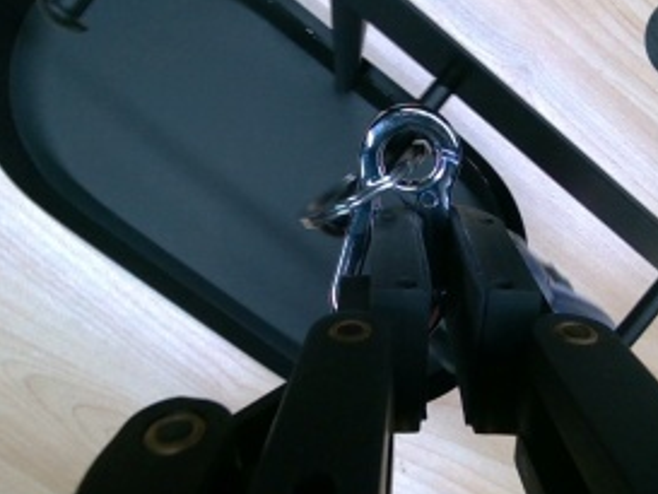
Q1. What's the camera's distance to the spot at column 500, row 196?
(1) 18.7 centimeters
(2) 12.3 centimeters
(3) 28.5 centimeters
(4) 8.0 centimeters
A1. 3

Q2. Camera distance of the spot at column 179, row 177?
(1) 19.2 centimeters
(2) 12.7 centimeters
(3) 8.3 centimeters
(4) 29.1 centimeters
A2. 4

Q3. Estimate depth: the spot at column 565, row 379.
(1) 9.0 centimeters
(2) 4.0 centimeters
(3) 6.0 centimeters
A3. 3

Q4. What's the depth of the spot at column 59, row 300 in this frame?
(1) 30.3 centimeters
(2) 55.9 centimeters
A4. 1

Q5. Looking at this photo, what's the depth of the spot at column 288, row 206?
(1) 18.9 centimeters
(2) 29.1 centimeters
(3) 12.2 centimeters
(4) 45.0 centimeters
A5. 2

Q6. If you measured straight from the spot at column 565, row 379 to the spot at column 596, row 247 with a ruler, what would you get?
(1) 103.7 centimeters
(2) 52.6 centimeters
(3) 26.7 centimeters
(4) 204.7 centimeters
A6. 3

